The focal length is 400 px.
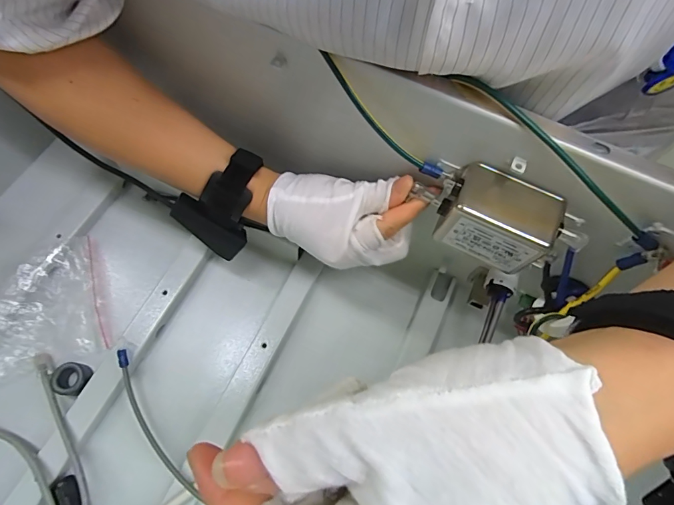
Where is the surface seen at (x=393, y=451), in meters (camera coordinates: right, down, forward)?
(0.015, 0.052, 0.106)

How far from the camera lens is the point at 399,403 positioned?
0.111 meters

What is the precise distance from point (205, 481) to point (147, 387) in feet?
0.895

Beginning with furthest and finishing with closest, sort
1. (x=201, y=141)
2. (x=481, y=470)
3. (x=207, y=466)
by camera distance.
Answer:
1. (x=201, y=141)
2. (x=207, y=466)
3. (x=481, y=470)

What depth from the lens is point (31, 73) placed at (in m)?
0.251

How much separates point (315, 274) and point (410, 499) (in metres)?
0.303

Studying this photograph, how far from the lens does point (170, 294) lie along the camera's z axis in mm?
380

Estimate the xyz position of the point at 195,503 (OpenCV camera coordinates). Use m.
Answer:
(-0.116, 0.206, 0.322)

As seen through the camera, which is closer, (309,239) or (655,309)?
(655,309)

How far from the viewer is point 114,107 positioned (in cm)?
27.7

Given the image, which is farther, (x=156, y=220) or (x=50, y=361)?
(x=156, y=220)

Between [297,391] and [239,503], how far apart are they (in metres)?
0.254

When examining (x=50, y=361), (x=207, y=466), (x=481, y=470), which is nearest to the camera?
(x=481, y=470)

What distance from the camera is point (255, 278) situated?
15.89 inches

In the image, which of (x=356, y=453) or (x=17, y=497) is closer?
(x=356, y=453)

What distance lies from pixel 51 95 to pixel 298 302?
256mm

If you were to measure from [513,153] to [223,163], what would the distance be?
205mm

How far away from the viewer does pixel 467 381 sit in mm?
114

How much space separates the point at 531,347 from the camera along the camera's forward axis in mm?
126

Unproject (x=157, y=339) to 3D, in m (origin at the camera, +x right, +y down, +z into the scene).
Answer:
(-0.173, 0.084, 0.375)

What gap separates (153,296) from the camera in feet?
1.241

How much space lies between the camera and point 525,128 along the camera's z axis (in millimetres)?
223

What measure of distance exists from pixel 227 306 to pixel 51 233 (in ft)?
0.657
